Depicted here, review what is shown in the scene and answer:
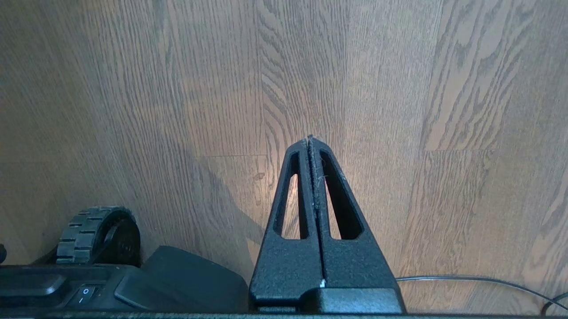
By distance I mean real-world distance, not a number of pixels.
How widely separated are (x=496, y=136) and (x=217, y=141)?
447 millimetres

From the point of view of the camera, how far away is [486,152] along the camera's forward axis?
0.46m

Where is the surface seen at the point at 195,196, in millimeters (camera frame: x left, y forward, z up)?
(159, 513, -61)

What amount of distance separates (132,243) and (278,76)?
0.38m

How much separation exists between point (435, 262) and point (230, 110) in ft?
1.58

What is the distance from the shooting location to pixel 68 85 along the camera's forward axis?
1.436ft

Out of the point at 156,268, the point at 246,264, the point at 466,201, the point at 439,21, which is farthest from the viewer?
the point at 246,264

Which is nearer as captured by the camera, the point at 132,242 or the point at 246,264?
the point at 132,242

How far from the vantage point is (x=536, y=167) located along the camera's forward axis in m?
0.47

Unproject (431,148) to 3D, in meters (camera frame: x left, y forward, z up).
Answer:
(-0.236, 0.457, 0.022)

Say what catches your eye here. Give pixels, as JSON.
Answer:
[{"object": "thin cable", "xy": [466, 278]}]

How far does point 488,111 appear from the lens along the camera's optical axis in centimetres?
43.3

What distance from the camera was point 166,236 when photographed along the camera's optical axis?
1.813ft

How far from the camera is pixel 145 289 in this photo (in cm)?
34.7

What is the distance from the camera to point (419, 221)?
513 mm

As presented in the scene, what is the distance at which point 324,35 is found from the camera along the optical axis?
397 mm

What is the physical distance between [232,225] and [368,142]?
11.38 inches
